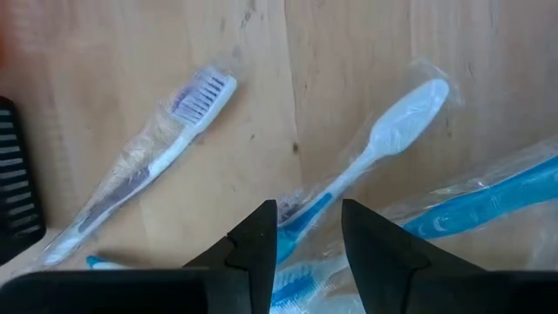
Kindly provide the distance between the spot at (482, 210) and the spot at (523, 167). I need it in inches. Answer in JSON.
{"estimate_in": 0.8}
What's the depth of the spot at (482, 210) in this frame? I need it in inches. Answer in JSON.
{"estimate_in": 3.9}
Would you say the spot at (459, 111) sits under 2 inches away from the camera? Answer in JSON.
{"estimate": false}
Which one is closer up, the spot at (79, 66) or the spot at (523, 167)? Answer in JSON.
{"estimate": "spot at (523, 167)"}
